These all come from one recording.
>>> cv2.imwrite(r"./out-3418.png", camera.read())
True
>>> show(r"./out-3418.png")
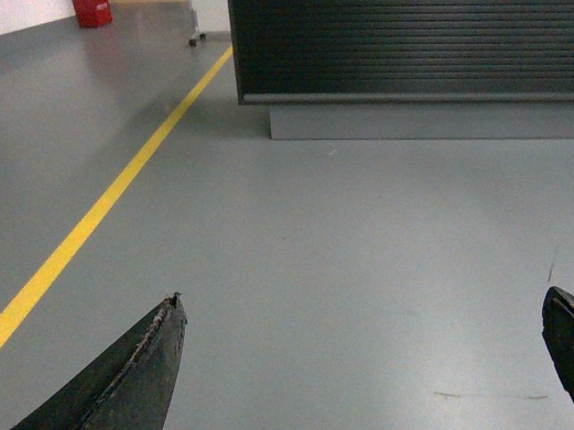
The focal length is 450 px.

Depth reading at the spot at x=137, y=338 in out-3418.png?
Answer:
It's about 0.09 metres away.
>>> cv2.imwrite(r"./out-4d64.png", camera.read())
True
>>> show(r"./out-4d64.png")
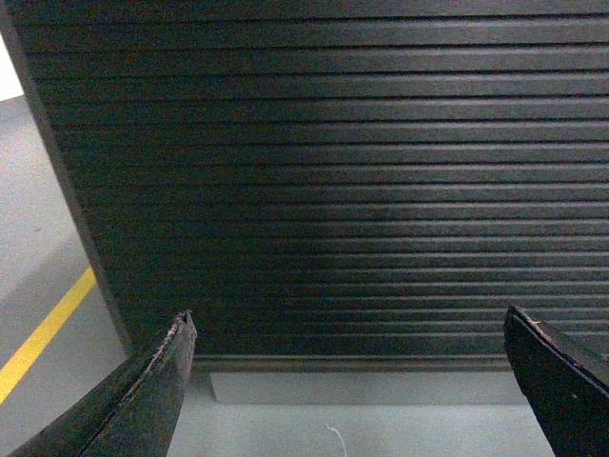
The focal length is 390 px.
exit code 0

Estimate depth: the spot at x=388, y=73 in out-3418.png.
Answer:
1.38 metres from the camera.
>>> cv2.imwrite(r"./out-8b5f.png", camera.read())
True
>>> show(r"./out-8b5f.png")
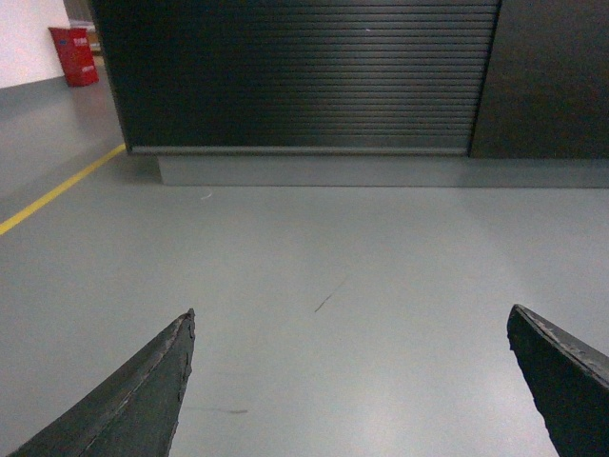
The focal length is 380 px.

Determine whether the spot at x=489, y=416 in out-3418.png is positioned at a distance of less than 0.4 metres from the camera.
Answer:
no
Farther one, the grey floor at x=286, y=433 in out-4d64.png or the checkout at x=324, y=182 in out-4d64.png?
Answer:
The farther one is the grey floor.
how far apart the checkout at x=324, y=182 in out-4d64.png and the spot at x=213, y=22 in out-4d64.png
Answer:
The distance is about 0.18 metres.
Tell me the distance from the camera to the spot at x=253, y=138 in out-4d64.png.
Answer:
0.39 metres, roughly.
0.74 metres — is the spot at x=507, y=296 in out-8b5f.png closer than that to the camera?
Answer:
no
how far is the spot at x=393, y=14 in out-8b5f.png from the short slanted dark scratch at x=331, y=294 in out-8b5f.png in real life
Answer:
That's roughly 0.92 metres.
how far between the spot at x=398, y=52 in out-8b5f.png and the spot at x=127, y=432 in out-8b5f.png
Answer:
1.41 metres
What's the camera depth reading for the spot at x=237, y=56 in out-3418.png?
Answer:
It's 1.40 metres away.
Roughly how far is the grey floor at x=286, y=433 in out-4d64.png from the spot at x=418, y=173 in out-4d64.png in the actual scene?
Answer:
0.47 metres
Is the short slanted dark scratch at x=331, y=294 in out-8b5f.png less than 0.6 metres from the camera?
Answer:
no
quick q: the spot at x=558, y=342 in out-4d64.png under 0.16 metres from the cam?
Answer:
yes
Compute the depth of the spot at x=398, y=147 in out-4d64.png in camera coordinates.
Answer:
Its depth is about 0.40 metres.
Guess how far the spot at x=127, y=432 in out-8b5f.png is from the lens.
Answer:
Somewhere near 0.07 metres.
